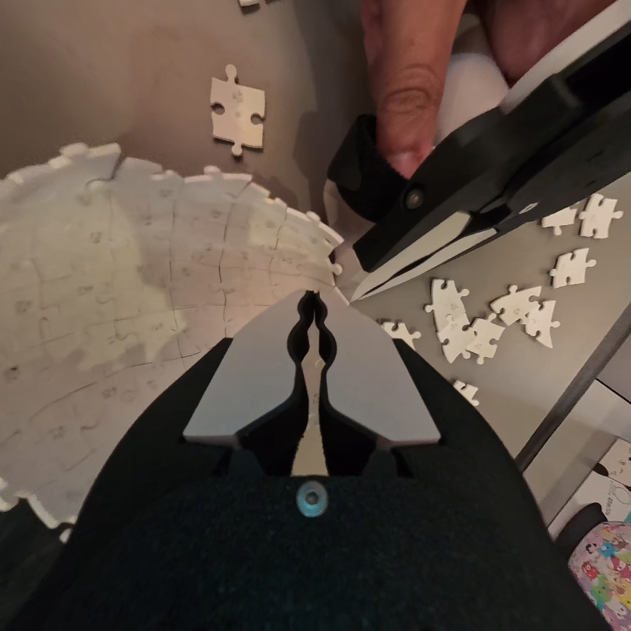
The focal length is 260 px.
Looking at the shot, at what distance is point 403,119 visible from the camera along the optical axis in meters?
0.090

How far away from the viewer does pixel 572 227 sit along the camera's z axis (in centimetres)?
20.4

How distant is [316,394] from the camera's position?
189 mm

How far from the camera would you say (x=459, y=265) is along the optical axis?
0.192 m

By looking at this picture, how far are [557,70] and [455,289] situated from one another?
0.143 metres

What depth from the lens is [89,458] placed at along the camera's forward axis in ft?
0.347

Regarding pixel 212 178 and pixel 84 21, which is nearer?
pixel 212 178

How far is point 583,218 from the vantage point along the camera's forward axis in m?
0.200

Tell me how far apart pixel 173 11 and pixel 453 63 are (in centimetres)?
13.4

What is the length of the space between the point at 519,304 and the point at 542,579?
21.3cm

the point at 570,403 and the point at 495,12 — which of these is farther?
the point at 570,403

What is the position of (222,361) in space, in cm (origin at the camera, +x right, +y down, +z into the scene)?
(-2.9, 1.5, 8.4)

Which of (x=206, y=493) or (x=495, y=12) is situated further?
(x=495, y=12)

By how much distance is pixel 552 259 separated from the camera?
0.679ft

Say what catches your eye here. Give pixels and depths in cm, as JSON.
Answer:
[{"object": "bench", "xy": [580, 382], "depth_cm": 24.8}]

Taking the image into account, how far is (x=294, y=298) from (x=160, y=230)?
61 mm

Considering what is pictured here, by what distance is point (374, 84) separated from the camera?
0.114 m

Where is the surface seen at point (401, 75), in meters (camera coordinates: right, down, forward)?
(0.028, -0.077, 0.085)
